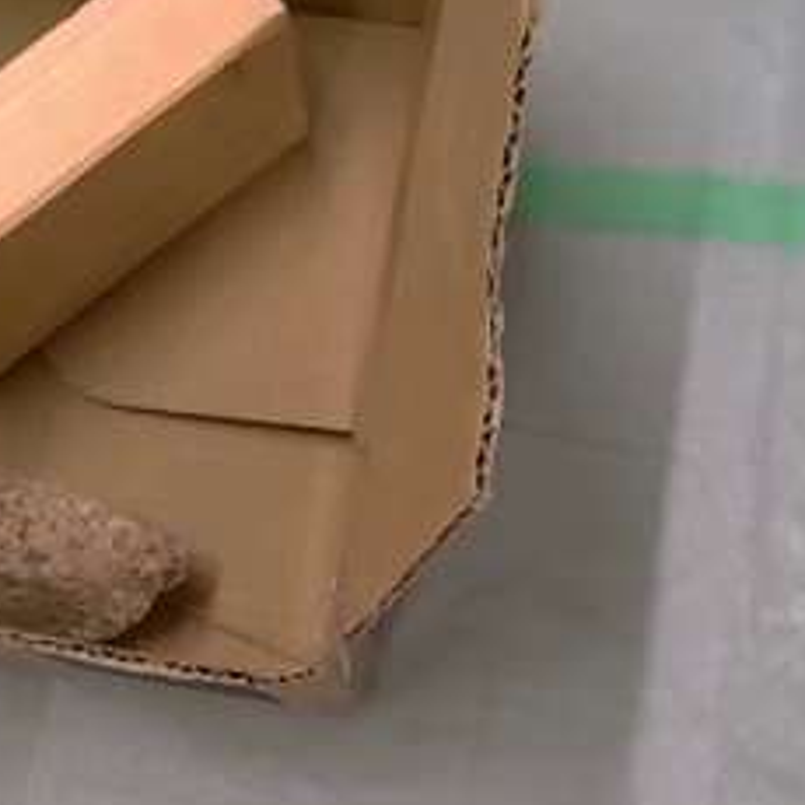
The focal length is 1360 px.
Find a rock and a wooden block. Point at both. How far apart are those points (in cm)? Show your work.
Rock: at (26, 558), depth ≈ 35.4 cm
Wooden block: at (57, 176), depth ≈ 33.1 cm
Gap across the image ≈ 9.3 cm
Depth gap = 35.4 - 33.1 = 2.3 cm
Distance = √(gap across the image² + depth gap²) = √(9.3² + 2.3²) = 9.6 cm
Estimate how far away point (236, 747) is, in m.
0.369
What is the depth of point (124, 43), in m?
0.335
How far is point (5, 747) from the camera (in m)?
0.376
